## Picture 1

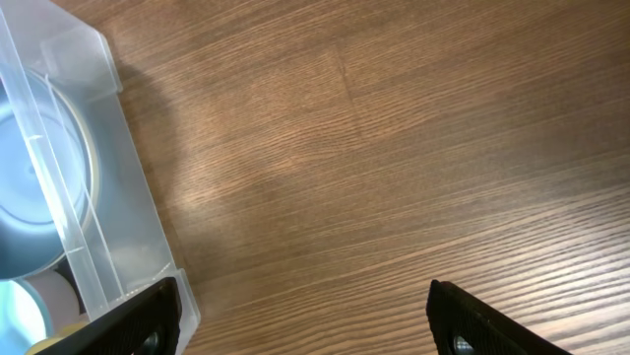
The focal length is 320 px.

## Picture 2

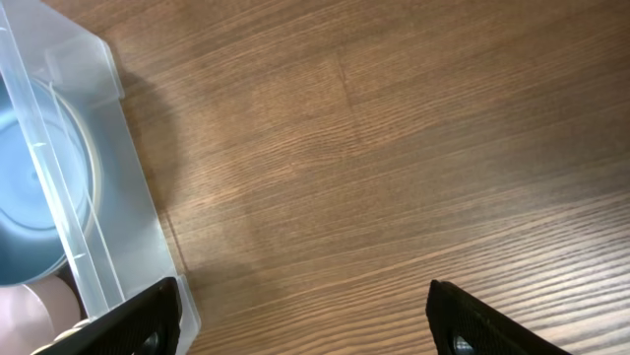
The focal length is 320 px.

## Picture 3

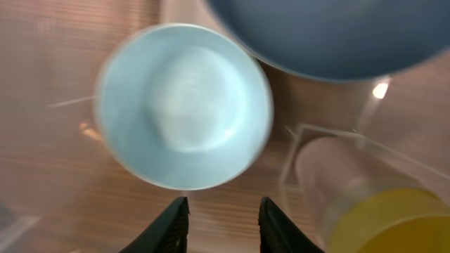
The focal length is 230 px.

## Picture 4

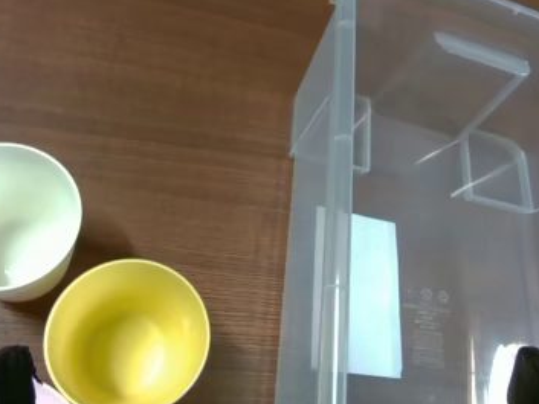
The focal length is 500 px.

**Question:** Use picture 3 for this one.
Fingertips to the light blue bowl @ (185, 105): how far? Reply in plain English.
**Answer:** Close to 12.9 centimeters.

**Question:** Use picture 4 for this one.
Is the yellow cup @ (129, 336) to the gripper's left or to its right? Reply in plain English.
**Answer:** left

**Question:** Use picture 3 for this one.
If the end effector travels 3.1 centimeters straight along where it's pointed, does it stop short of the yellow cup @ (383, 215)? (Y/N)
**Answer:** N

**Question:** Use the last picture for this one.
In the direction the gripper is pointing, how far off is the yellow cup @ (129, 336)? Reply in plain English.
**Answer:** Something like 16.7 centimeters.

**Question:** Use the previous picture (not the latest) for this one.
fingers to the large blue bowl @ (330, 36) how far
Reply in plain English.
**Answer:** My estimate: 15.3 centimeters.

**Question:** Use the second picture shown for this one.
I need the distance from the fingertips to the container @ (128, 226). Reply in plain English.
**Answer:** Roughly 26.7 centimeters.

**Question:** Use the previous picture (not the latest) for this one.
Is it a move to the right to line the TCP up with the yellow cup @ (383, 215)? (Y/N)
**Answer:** Y

